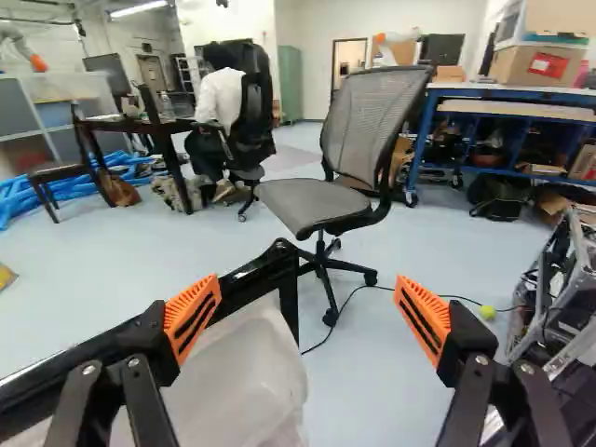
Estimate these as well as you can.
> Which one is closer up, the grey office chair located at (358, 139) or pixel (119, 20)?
grey office chair located at (358, 139)
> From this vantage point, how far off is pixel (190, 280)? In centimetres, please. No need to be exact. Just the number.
135
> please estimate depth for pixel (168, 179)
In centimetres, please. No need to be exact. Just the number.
197
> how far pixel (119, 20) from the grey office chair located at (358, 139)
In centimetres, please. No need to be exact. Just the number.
770
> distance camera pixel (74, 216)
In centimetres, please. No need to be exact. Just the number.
205
